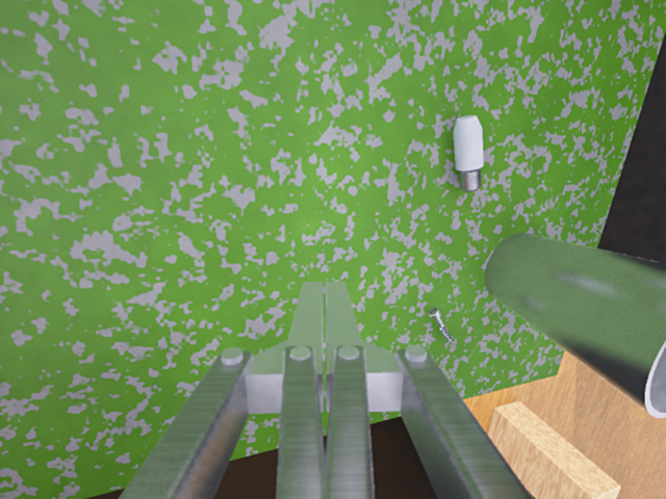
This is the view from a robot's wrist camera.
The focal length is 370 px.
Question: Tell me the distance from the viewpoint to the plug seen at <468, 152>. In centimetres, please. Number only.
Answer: 20.3

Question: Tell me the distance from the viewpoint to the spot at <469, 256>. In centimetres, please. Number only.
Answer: 24.7

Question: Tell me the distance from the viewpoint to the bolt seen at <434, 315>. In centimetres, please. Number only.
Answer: 24.2

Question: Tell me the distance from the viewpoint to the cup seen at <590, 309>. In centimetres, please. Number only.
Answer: 18.4

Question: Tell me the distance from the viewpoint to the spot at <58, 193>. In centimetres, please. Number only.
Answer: 15.1

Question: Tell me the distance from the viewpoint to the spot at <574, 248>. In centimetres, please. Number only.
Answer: 21.5

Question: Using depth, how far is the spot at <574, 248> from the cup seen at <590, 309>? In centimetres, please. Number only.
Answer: 4.5

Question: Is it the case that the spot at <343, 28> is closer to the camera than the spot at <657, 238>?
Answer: Yes

